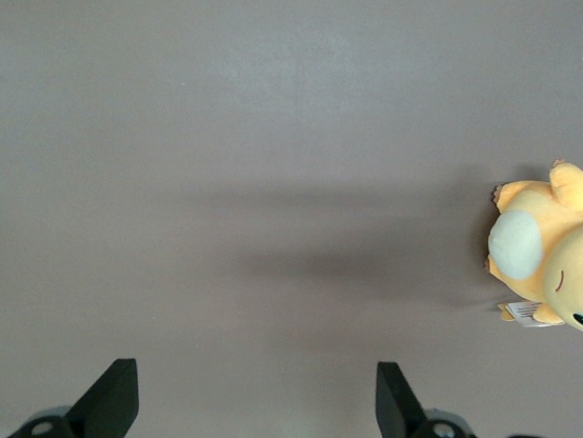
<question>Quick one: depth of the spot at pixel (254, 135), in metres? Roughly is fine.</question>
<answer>approximately 0.55 m</answer>
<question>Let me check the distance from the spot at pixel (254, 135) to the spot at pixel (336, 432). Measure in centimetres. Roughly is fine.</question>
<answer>approximately 49 cm</answer>
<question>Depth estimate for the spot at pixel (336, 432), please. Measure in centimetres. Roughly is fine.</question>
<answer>approximately 67 cm</answer>
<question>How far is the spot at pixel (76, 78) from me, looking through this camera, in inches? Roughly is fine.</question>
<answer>approximately 21 in</answer>
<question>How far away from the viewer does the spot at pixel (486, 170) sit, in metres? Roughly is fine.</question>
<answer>approximately 0.55 m</answer>
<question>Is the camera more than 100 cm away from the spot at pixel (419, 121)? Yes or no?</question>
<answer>no</answer>
